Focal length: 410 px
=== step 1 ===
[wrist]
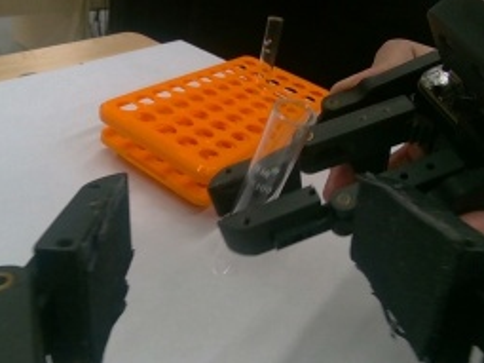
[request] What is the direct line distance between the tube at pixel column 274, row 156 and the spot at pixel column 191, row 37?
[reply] It's about 136.4 centimetres.
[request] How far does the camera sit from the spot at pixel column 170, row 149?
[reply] That's 31.1 centimetres.
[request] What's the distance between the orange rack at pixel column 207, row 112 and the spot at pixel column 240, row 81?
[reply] ~9.3 centimetres
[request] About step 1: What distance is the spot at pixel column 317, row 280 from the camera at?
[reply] Roughly 30.6 centimetres.
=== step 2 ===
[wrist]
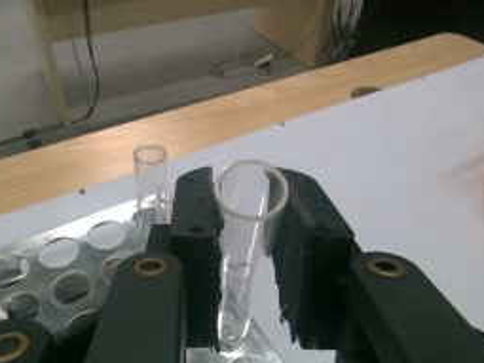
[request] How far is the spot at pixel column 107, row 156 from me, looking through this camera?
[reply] Looks like 38.9 centimetres.
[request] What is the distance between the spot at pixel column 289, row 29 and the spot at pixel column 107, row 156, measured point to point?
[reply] Just about 181.9 centimetres.
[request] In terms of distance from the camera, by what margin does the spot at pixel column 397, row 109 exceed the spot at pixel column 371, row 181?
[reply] Depth difference is 8.9 centimetres.
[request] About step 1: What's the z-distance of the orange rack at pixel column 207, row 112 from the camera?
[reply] I'd say 36.8 centimetres.
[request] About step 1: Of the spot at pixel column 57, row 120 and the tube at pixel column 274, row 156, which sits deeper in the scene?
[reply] I'd go with the spot at pixel column 57, row 120.
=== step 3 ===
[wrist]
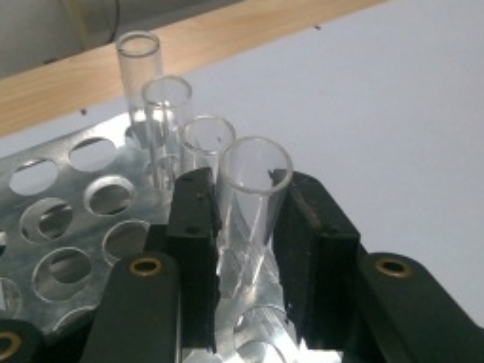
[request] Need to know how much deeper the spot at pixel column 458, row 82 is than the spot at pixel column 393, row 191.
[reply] Roughly 6.2 centimetres farther from the camera.
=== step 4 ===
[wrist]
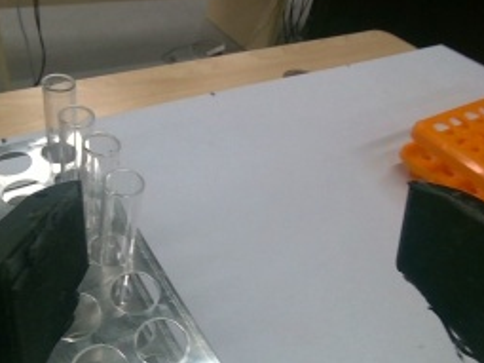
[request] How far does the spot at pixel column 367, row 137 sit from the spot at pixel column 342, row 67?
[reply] approx 14.3 centimetres
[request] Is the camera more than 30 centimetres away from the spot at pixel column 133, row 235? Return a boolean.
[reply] False
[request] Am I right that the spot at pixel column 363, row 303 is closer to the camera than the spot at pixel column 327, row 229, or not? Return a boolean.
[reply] True
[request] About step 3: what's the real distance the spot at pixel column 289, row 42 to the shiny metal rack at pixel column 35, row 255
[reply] 26.7 centimetres or so.
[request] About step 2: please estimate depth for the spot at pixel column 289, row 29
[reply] I'd estimate 203.1 centimetres.
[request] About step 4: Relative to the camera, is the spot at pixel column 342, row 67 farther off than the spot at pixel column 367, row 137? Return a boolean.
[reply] True
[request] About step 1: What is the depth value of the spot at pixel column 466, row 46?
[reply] Estimated at 14.1 centimetres.
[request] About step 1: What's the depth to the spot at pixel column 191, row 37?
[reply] I'd say 141.5 centimetres.
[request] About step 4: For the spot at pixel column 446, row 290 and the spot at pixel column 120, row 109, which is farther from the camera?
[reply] My answer is the spot at pixel column 120, row 109.
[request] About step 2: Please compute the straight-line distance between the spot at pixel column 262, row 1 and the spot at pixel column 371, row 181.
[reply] Estimated: 149.8 centimetres.
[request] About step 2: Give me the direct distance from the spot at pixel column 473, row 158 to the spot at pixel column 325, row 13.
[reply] About 159.4 centimetres.
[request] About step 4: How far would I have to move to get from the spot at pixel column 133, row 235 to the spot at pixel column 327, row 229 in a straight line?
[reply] Roughly 17.2 centimetres in a straight line.
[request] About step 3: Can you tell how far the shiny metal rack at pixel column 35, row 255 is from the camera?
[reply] Looks like 12.9 centimetres.
